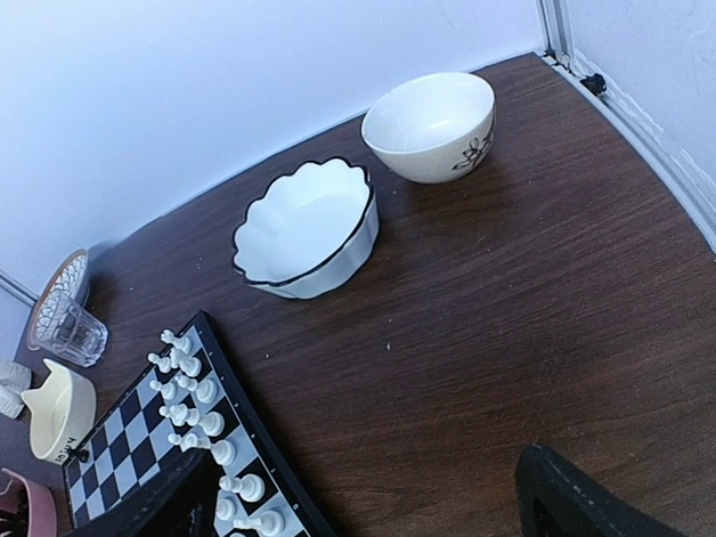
**Quick one: depth of the white bowl seen at (430,124)? Report lengths in cm.**
about 35.0 cm

**What's the camera's distance to the scalloped bowl seen at (308,241)? Report lengths in cm.**
about 35.7 cm

**Find the distance between the scalloped bowl seen at (308,241) and the spot at (675,360). Report lengths in cm.**
about 31.0 cm

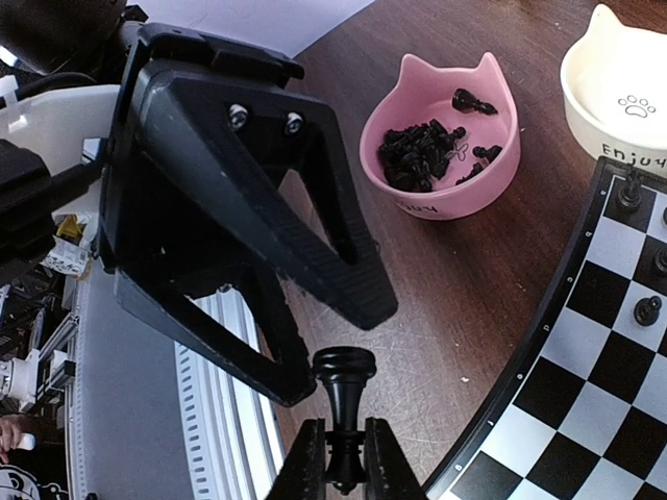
**Quick one: depth of the single black chessman seen at (344,388)? Report lengths in cm.**
about 9.1 cm

**What's the camera's distance to the cream bowl seen at (625,89)? Report lengths in cm.**
about 19.5 cm

**Find the distance between the spot at (400,50) and the single black chessman seen at (344,388). Report lengths in cm.**
about 39.5 cm

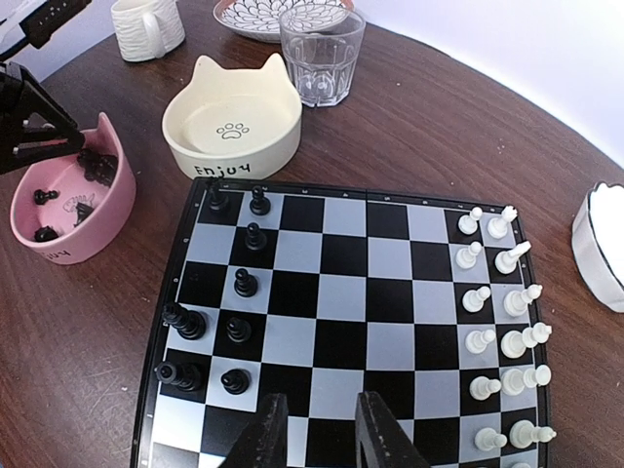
**Quick one: depth of the board seen at (342,293)? Report lengths in cm.**
about 21.6 cm

**What's the camera's distance to the spot at (263,172)? Report lengths in cm.**
about 27.4 cm

**Find the distance between the board seen at (342,293) and the spot at (293,56). Report lengths in cm.**
about 22.2 cm

